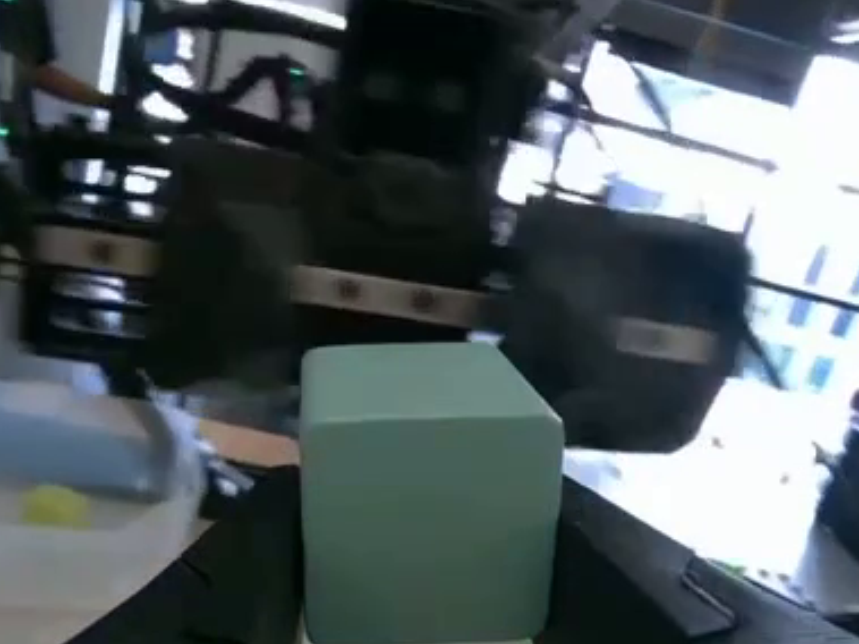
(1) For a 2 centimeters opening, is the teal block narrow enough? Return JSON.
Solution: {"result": false}
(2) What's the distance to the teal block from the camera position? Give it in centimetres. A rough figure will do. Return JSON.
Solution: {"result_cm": 8}
